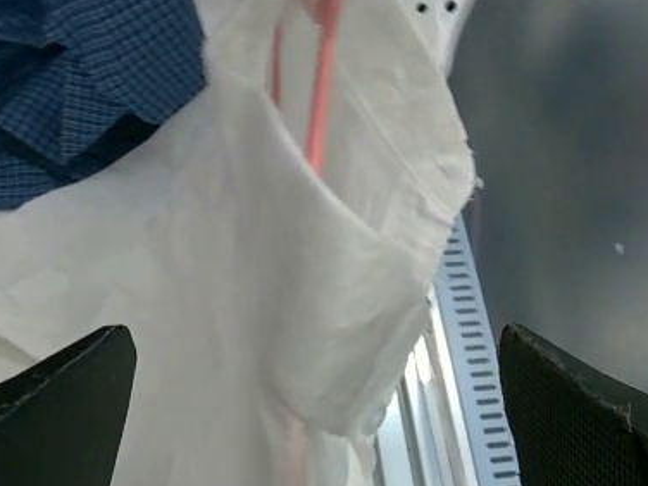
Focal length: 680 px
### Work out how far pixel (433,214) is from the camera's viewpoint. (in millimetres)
279 mm

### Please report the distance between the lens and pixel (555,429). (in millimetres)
114 mm

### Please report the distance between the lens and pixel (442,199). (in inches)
11.1 in

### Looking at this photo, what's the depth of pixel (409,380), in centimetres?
52.4 cm

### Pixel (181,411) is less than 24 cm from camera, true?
no

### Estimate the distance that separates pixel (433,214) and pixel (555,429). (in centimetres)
17.0 cm

